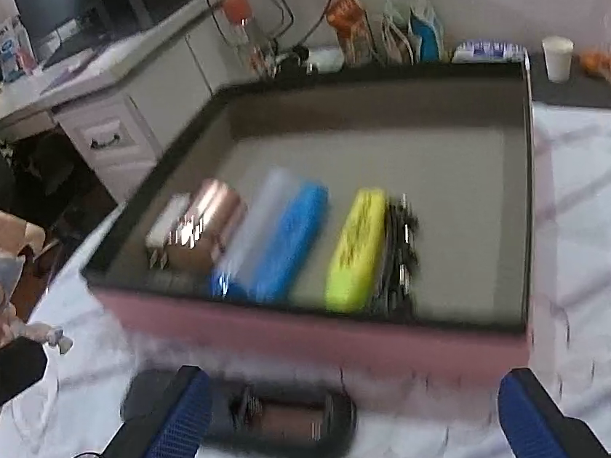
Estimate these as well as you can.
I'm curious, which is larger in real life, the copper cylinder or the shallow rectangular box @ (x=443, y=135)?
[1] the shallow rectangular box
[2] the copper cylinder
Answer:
[1]
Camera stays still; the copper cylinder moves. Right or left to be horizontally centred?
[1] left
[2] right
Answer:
[2]
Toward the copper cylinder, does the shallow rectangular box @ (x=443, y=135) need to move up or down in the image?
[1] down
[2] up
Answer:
[1]
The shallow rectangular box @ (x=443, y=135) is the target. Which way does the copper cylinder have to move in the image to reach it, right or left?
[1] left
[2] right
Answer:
[2]
